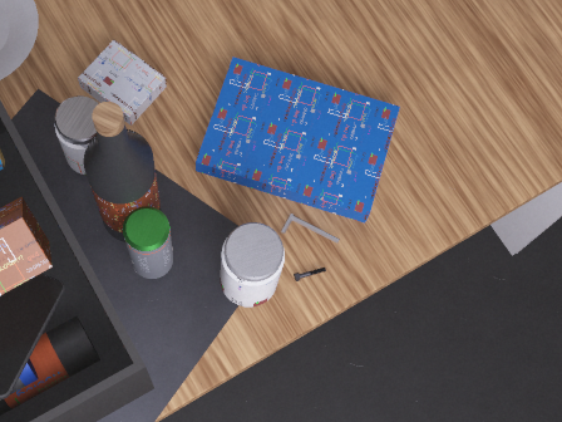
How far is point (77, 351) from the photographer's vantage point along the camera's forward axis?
1.023 metres

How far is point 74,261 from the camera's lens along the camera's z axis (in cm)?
111.5

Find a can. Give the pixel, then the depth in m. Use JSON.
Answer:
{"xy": [148, 241], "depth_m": 0.995}

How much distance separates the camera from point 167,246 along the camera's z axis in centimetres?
102.9

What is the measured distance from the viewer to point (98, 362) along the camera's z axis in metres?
1.077

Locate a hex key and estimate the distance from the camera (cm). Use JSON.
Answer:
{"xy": [309, 226], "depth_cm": 115.2}

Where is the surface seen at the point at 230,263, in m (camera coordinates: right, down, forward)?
(-0.056, 0.058, 0.994)

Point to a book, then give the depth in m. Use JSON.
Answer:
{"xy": [297, 140], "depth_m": 1.160}

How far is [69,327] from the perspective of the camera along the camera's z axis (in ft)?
3.390

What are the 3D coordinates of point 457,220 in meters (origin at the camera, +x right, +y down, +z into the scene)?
(0.229, 0.012, 1.178)

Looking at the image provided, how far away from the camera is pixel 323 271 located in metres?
1.136

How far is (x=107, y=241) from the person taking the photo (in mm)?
1130

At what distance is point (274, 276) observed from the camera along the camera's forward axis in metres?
1.012

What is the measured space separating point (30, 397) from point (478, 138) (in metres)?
0.665
